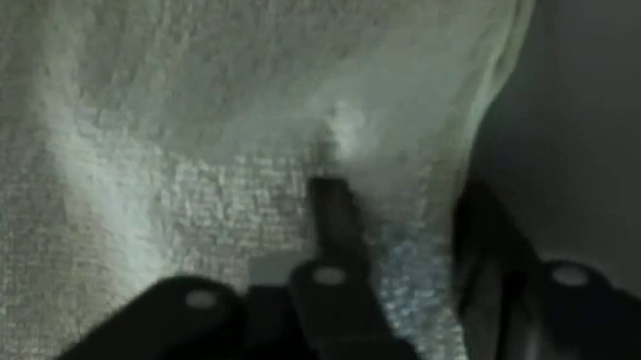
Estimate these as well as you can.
[request] From the camera, how far is the spot at pixel (128, 195)?
[reply] approximately 0.193 m
[request] In three-dimensional space, how far apart are the spot at pixel (277, 61) and the spot at pixel (69, 337)?
[reply] approximately 0.087 m
[request] If you measured straight from the spot at pixel (137, 102) to the spot at pixel (93, 114) with a ruler, what would you get?
[reply] approximately 0.013 m
[request] Compute the depth of the spot at pixel (93, 114) in camera coordinates.
[reply] approximately 0.197 m
[request] Would the spot at pixel (69, 337) be more than 0.31 m from the camera in this shot?
[reply] no
[request] Work out how far the spot at pixel (277, 61) is from the camera's viewpoint.
[reply] approximately 0.183 m
